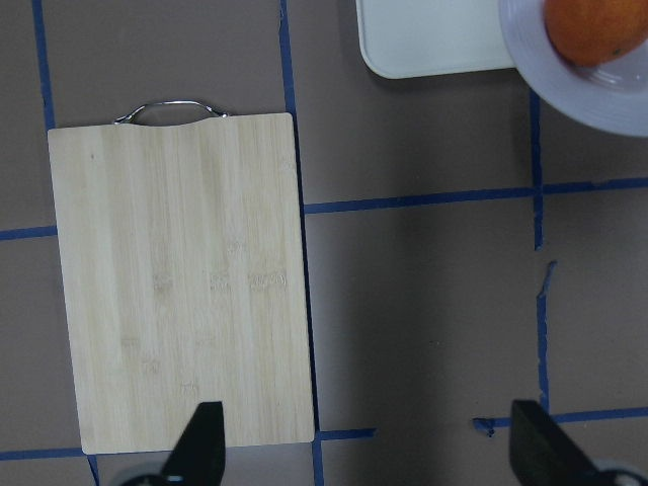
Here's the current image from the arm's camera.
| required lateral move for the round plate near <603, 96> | Right |
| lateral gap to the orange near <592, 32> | Right by 0.165 m |
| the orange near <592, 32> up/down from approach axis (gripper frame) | Up by 0.182 m |
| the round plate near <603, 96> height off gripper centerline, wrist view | Up by 0.145 m |
